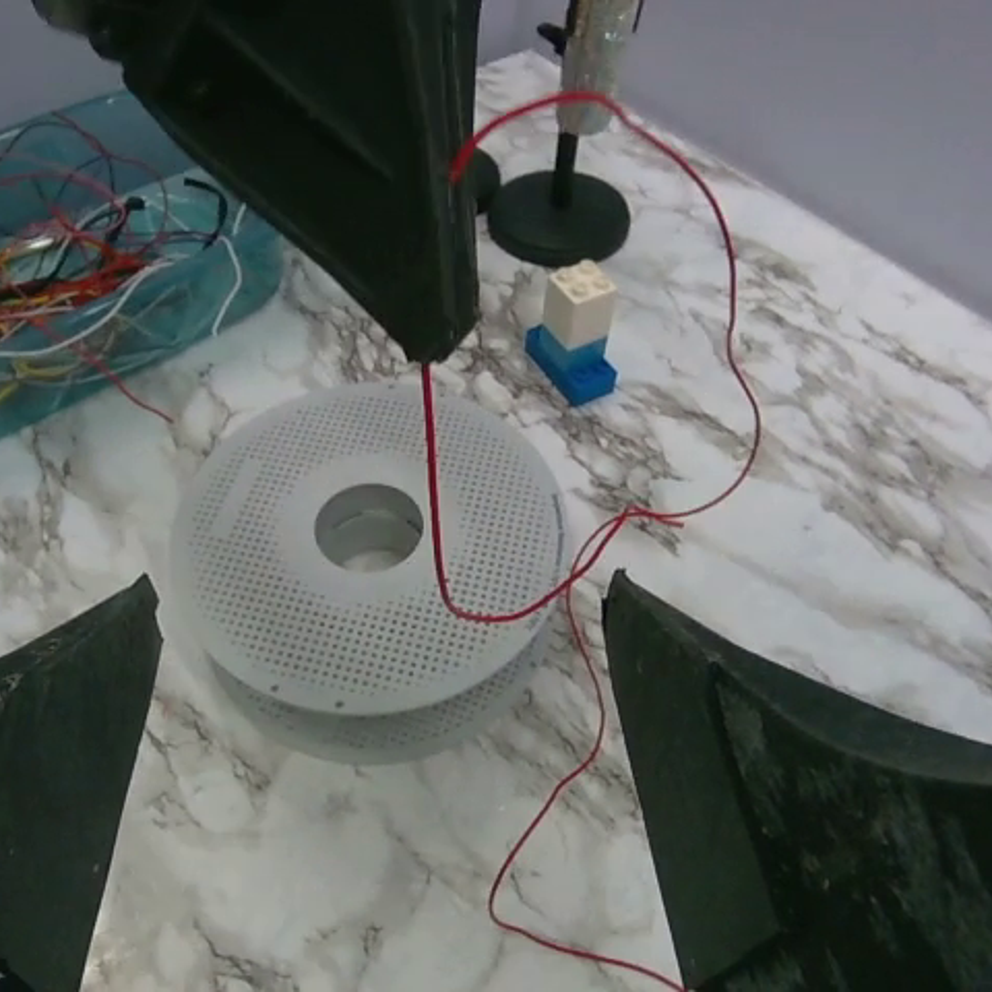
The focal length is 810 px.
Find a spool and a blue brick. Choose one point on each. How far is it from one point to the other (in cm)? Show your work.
Spool: pixel (313, 608), depth ≈ 38.1 cm
Blue brick: pixel (579, 373), depth ≈ 53.3 cm
Gap in the image plane ≈ 20.6 cm
Depth gap = 53.3 − 38.1 = 15.2 cm
Distance = √(gap in the image plane² + depth gap²) = √(20.6² + 15.2²) = 25.6 cm
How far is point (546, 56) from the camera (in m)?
0.842
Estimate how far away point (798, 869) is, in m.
0.078
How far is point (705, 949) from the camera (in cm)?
10.3
